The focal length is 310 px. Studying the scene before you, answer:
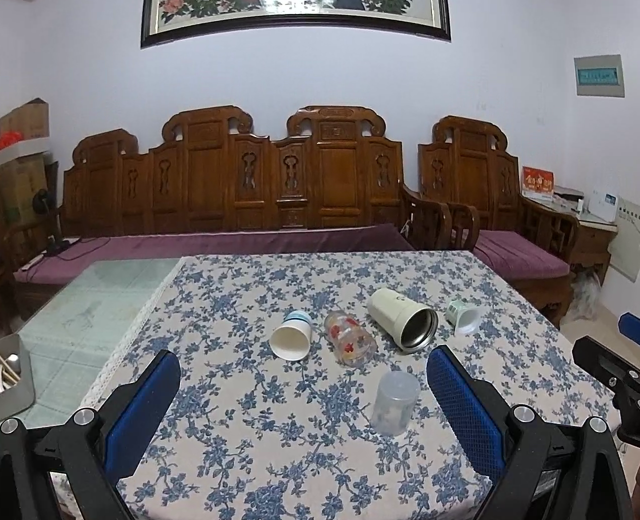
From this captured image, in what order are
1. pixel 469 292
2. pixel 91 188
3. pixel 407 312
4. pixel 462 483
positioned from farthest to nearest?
pixel 91 188 > pixel 469 292 > pixel 407 312 > pixel 462 483

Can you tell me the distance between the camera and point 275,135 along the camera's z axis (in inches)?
60.87

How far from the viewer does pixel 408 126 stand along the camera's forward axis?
5.115ft

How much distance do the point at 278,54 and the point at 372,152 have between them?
0.751 meters

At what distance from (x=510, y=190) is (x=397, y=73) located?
3.196 feet

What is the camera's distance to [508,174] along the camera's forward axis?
159.7 cm

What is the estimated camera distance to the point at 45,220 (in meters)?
1.289

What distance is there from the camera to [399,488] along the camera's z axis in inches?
11.57

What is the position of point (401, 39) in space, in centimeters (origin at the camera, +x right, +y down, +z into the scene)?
(48.0, -125.0, 137.2)

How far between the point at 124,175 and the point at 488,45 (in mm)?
2383

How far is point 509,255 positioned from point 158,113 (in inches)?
77.75

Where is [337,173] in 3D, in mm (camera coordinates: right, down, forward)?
(96, -456, 1573)

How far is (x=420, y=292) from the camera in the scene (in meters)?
0.756

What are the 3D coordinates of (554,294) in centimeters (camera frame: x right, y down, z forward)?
(111.5, 15.6, 114.1)

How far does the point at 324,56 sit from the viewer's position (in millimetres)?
1402

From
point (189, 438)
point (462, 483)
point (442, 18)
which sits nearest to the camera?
point (462, 483)

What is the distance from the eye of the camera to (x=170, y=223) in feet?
5.115

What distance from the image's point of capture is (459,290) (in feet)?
2.489

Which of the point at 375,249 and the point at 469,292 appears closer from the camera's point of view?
the point at 469,292

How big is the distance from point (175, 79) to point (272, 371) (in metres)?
1.676

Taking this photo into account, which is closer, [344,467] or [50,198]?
[344,467]

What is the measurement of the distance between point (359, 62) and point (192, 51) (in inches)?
36.87

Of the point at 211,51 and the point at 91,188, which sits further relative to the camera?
the point at 91,188
